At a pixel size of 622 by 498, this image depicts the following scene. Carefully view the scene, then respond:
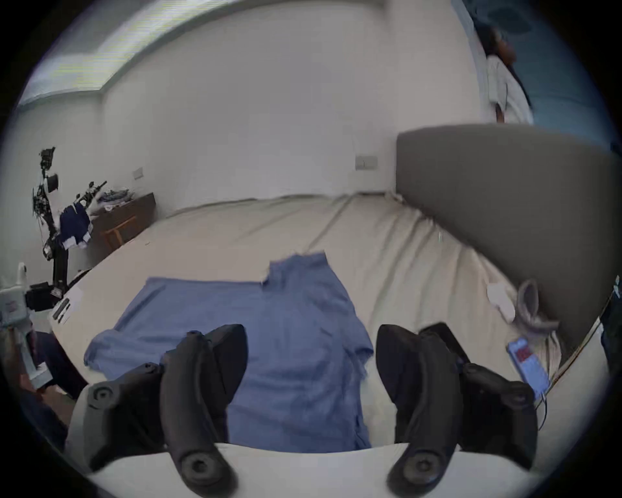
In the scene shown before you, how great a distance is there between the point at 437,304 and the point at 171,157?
6.605ft

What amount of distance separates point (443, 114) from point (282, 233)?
1.102m

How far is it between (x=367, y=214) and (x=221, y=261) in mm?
742

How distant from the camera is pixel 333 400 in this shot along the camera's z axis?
214mm

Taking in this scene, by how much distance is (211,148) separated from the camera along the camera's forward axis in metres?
1.202

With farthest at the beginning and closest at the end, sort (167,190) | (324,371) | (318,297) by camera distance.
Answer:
(167,190) > (318,297) > (324,371)

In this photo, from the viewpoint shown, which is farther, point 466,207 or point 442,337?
point 466,207

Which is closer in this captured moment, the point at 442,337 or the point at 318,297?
the point at 442,337

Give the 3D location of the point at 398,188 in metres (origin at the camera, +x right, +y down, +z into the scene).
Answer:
(0.664, -0.462, 1.247)

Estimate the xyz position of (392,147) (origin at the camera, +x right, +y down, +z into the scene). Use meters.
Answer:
(0.629, -0.785, 1.189)

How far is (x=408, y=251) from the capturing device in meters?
0.571

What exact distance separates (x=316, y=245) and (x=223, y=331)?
57.1 cm

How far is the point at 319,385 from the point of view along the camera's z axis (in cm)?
23.7

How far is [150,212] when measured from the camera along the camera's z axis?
1.392 meters

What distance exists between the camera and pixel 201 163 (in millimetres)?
1260

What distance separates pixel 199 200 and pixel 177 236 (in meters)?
0.727

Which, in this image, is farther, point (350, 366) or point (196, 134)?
point (196, 134)

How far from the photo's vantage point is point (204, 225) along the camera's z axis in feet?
3.106

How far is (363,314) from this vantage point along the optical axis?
1.198 ft

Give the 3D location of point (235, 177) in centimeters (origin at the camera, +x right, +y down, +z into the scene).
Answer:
(-60.7, -57.9, 133.2)

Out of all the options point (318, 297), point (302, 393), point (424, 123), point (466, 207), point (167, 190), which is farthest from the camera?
point (167, 190)

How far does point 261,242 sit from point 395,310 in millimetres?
526

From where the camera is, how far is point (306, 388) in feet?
0.769
